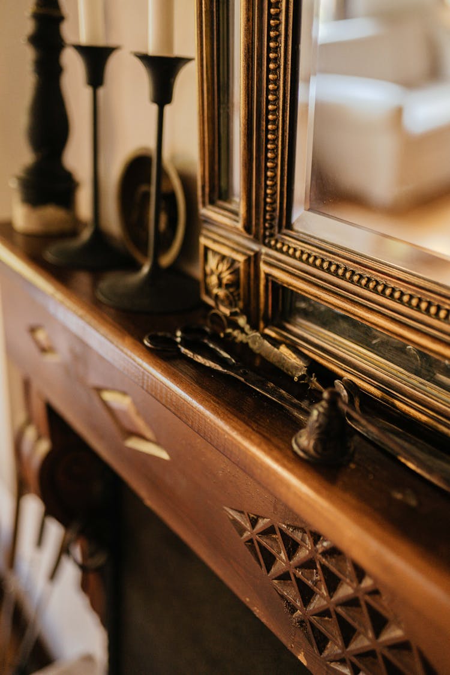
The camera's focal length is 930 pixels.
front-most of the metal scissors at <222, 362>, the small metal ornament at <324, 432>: the small metal ornament
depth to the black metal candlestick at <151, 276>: 32.8 inches
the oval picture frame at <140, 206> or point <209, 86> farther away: the oval picture frame at <140, 206>
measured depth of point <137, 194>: 36.2 inches
